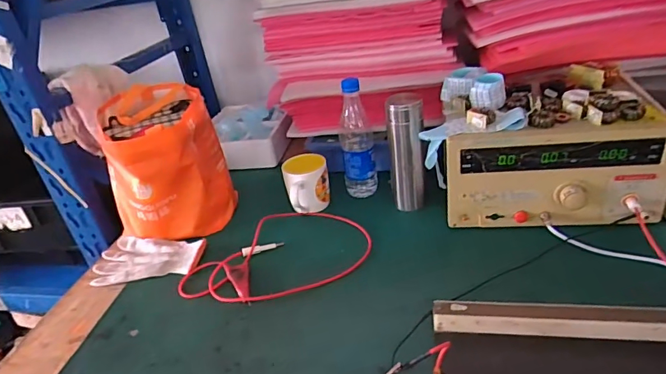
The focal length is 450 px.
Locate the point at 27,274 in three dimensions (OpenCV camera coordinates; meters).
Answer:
(-0.749, 0.214, 1.098)

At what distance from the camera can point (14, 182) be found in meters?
1.271

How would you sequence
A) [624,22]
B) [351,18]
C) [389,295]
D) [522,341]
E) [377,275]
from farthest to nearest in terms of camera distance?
1. [351,18]
2. [624,22]
3. [377,275]
4. [389,295]
5. [522,341]

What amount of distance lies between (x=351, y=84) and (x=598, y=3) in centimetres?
44.3

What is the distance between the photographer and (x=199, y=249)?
766 mm

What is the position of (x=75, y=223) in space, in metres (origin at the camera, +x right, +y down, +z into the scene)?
(-0.498, 0.070, 0.868)

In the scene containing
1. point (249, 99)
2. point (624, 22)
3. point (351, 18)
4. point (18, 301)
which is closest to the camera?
point (624, 22)

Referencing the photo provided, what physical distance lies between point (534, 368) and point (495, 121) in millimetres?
361

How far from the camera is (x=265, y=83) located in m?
1.294

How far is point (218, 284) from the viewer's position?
69.6 centimetres

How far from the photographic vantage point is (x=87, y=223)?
870 mm

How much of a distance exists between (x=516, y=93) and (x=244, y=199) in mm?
552

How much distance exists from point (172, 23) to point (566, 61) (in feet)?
3.194

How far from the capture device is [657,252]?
0.606 m

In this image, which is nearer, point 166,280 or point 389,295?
point 389,295

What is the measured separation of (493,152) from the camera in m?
0.668

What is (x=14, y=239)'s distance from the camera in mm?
1043

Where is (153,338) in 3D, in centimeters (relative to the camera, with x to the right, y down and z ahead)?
(-25.2, 21.3, 63.0)

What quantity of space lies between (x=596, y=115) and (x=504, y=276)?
11.38 inches

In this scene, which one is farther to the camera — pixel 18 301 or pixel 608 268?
pixel 18 301

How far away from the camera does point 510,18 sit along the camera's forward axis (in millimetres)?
810

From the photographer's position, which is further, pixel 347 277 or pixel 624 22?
pixel 624 22

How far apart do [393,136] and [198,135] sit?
1.139ft
